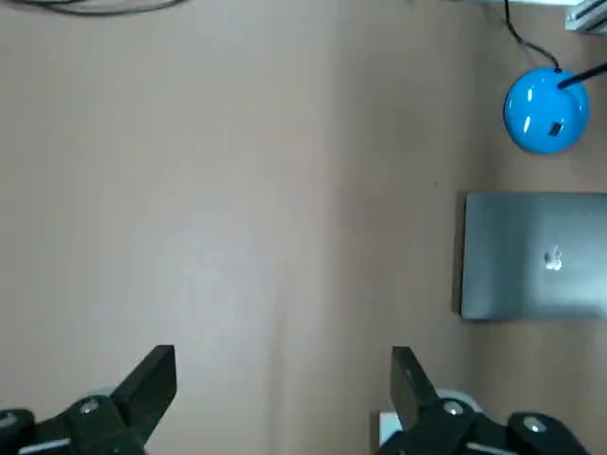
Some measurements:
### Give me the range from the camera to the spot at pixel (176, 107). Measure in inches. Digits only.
23.2

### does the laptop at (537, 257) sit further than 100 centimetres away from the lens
no

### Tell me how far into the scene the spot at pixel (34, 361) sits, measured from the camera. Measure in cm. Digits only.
60.6

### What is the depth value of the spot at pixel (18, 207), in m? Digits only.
0.589

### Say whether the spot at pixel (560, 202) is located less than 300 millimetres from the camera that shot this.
no

